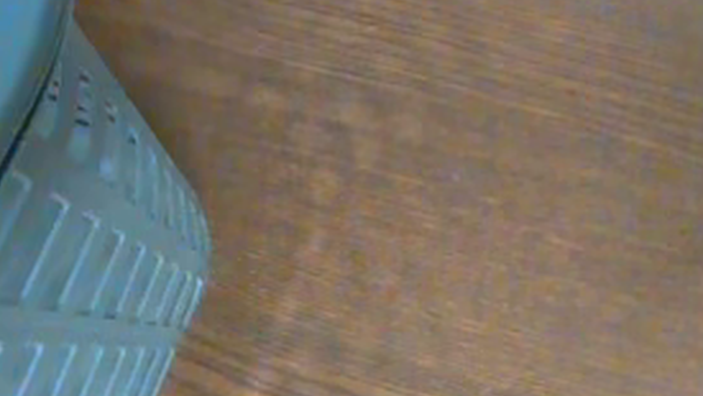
Tell me if the point at [226, 108] is beyond 70 cm from the camera. Answer yes or no.

no

From the camera, how far is the point at [648, 175]? (Unit: cm) Use a full sentence.

From the viewpoint of this photo, the point at [648, 175] is 40.5 cm away.

Quick sanity check: the point at [333, 218] more than 20 cm out from the camera? Answer yes or no.

yes

Say the depth of the point at [88, 126]. (Unit: cm) Use a full sentence.

The distance from the camera to the point at [88, 126] is 22.7 cm.

